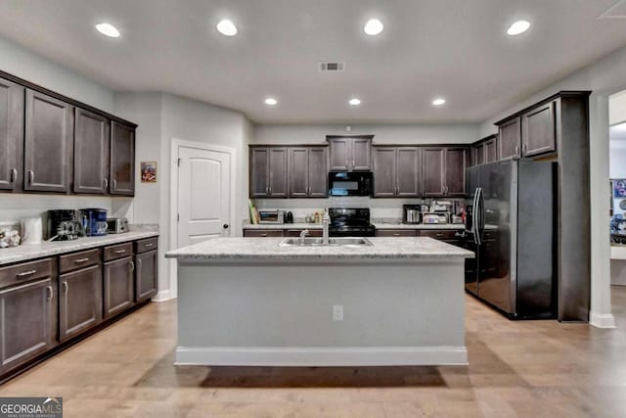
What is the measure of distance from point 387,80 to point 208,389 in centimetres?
348

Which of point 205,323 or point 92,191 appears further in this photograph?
point 92,191

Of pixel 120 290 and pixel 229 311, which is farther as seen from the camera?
pixel 120 290

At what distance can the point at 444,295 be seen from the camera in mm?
2287

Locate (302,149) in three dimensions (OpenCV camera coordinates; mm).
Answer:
(-177, -1028, 5105)

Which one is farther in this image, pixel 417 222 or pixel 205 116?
pixel 417 222

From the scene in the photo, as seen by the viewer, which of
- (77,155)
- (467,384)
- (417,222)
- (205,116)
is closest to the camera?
(467,384)

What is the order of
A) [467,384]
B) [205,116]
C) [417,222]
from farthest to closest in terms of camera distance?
[417,222] → [205,116] → [467,384]

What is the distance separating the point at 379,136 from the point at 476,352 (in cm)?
388

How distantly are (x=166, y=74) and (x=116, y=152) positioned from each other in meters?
1.10

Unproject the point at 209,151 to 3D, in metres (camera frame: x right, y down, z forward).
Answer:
(-1.49, -0.83, 4.29)

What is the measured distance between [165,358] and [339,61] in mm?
3147

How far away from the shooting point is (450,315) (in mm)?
2289

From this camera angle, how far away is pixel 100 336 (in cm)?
285

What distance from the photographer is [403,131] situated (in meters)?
5.42

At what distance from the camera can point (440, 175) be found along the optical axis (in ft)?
16.8

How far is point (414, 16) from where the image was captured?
7.49 feet

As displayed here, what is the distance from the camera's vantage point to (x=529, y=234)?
326cm

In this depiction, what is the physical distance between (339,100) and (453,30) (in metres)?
1.82

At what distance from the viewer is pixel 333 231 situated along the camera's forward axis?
4781 millimetres

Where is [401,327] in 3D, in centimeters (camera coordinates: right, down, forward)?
(68, 92, 229)

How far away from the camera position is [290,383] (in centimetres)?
210

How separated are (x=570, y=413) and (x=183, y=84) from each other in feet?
14.9
